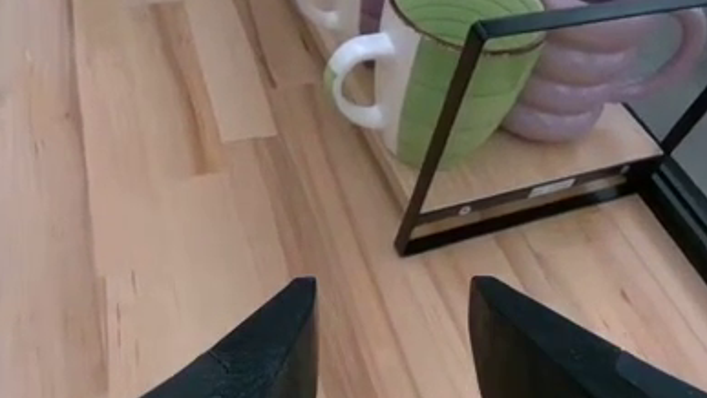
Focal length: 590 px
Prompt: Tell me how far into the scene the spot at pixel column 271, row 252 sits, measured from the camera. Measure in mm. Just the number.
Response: 376

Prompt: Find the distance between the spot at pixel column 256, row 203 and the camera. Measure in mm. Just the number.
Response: 397

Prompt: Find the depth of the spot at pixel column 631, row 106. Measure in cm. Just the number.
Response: 42.7

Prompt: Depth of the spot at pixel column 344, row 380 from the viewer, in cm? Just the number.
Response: 33.1

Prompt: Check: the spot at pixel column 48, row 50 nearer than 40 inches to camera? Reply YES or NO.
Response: YES

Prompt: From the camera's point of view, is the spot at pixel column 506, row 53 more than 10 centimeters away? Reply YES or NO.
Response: YES

